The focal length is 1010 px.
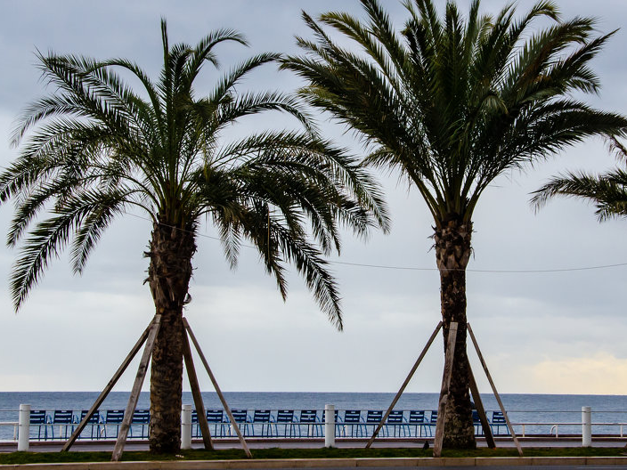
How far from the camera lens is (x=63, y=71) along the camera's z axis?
20.0m

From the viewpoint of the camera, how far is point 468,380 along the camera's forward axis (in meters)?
20.6

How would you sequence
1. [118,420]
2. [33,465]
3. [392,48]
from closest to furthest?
1. [33,465]
2. [392,48]
3. [118,420]

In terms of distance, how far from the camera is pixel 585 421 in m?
23.4

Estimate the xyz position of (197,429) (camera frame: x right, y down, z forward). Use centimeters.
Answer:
(-494, 830, 4341)

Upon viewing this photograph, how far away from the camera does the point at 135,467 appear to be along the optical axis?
17893 mm

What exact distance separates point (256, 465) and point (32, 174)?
23.7ft

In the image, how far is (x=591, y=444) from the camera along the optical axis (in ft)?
83.3

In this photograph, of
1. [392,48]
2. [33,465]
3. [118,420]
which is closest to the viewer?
[33,465]

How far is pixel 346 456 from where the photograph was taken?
795 inches

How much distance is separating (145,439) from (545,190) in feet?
38.9

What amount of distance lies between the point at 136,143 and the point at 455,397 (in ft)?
26.9

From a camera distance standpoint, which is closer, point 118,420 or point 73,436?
point 73,436

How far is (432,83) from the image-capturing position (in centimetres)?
2045

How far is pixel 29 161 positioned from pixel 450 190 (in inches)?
334

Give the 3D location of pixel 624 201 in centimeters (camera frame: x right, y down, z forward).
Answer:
(689, -74, 2191)

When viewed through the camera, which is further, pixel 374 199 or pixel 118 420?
pixel 118 420

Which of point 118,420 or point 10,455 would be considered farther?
point 118,420

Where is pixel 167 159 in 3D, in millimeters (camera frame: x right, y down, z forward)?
(-2871, -1491, 20089)

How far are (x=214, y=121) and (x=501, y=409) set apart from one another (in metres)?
8.28

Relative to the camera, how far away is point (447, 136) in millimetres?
20258

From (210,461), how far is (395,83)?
8492 mm

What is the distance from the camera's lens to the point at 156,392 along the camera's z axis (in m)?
19.8
